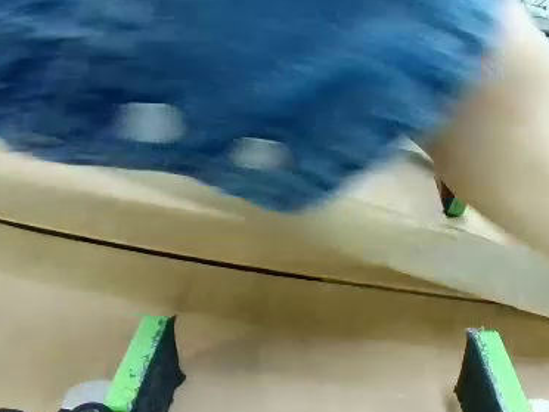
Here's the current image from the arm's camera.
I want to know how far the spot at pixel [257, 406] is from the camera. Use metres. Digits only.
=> 0.184
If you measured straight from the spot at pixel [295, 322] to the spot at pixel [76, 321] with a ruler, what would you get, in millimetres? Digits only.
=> 94
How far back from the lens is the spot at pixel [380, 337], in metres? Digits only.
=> 0.221
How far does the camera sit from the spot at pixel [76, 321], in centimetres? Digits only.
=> 21.3
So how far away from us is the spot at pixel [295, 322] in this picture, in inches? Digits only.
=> 8.9
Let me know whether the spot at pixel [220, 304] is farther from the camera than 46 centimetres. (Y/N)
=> N
